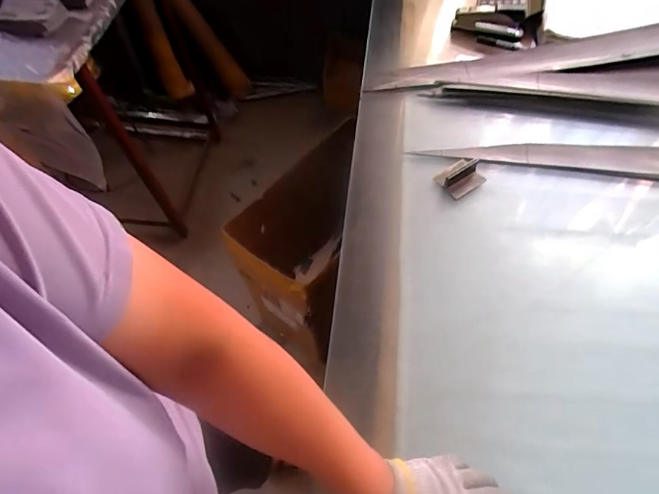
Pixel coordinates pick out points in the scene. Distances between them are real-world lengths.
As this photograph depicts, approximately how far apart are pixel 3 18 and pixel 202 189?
943mm

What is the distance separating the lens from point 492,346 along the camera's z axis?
568 millimetres

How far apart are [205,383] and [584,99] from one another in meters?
0.880

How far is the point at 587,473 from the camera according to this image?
481 mm

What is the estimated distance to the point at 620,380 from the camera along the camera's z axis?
0.536m

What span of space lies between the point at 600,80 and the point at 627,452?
0.723m

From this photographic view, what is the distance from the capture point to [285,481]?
1.151 meters

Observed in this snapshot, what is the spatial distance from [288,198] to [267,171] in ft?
2.641

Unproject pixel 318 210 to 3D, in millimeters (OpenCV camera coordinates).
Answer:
(-22, -95, 1202)

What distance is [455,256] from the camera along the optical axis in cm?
65.8

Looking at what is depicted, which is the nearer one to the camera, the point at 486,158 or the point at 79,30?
the point at 486,158

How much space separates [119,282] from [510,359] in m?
0.485

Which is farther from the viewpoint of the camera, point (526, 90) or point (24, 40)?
point (24, 40)

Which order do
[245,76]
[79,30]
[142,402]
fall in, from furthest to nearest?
[245,76] > [79,30] > [142,402]

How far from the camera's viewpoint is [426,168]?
2.507ft

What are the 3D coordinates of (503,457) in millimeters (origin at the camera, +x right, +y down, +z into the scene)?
(216, 261, 494)

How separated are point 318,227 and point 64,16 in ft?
2.592

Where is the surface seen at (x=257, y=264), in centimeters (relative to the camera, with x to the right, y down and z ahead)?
(-16.3, 4.5, 104.2)

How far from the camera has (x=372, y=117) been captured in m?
0.933

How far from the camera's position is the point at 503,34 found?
1006 mm

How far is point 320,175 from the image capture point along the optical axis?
1.126 meters

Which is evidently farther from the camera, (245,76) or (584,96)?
(245,76)

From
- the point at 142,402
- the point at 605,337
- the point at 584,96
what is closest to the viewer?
the point at 142,402
